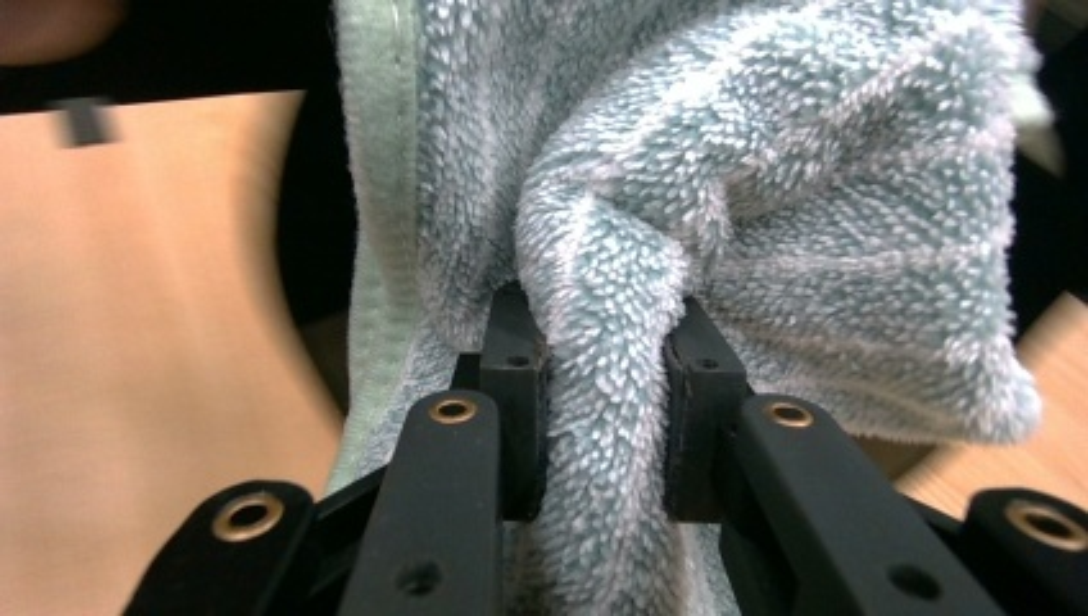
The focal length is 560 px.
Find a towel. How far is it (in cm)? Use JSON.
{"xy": [629, 152], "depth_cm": 8.1}
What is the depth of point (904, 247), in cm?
8.6
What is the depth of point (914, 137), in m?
0.08
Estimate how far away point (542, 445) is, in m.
0.08
